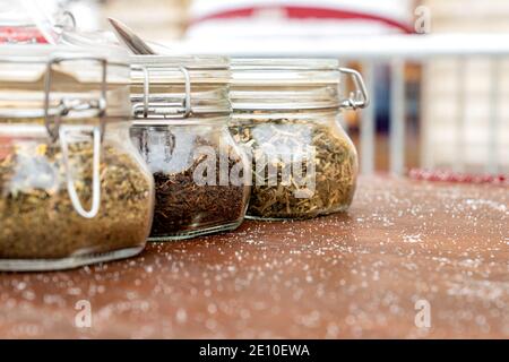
The camera depth at the jar rim @ (284,84) is 90 centimetres.
The range from the camera to the glass jar @ (188,144) is 82 centimetres.
The camera sees the spot at pixel (53,267) at a depth of 74 centimetres.
As for the spot at pixel (301,167) and the spot at pixel (62,240), the farther away is the spot at pixel (301,167).
The distance separating the spot at pixel (301,167) and the glass jar @ (188,144) is roughly 11 centimetres.
From where the picture was taken, the metal clamp latch @ (62,132) is about 73 centimetres away.
